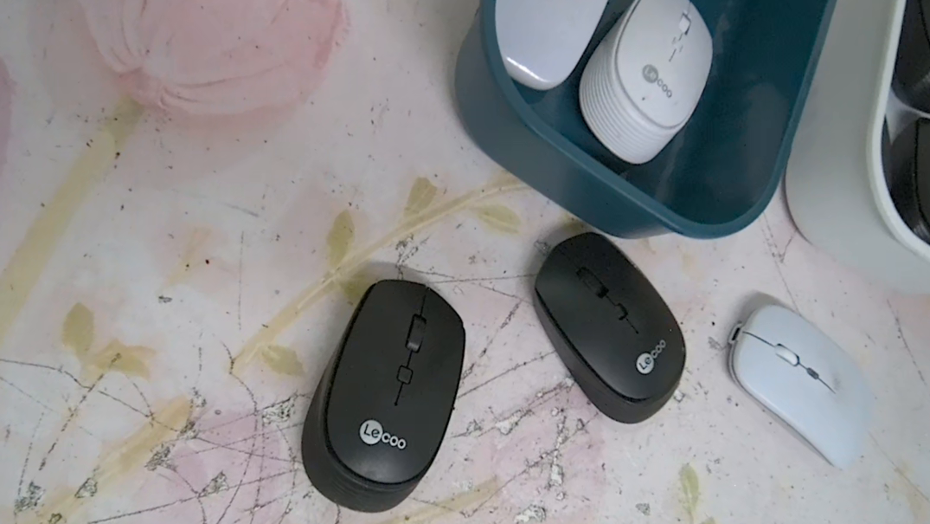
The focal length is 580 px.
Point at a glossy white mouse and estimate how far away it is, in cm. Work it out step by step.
Location: (792, 366)
Opposite edges: (741, 324), (866, 431)
Apparent span = sqrt((866 - 741)^2 + (431 - 324)^2) = 165 px
Real span: about 10.0 cm
Depth = focal length * real span / apparent span = 580 * 10.0 / 165 = 35.2 cm
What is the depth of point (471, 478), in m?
0.29
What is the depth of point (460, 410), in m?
0.29
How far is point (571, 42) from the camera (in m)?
0.29
